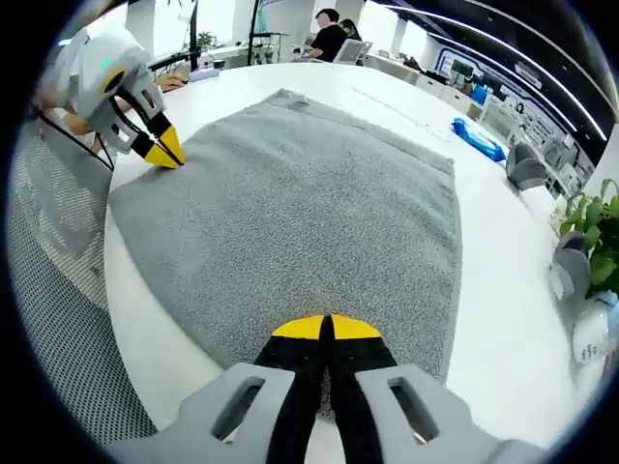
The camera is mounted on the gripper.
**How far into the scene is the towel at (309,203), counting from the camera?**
Depth: 7.0 inches.

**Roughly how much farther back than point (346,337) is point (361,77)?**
Around 20.9 inches deeper.

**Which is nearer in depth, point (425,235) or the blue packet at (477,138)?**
Going with point (425,235).

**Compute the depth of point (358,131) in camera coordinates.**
Close to 11.0 inches.

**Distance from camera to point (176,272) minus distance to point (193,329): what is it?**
0.8 inches.

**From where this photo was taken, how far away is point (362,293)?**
The camera is 5.3 inches from point (362,293).

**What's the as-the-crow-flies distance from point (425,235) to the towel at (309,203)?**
Somewhere around 4.4 inches.

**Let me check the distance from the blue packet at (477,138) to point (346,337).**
22.6 inches

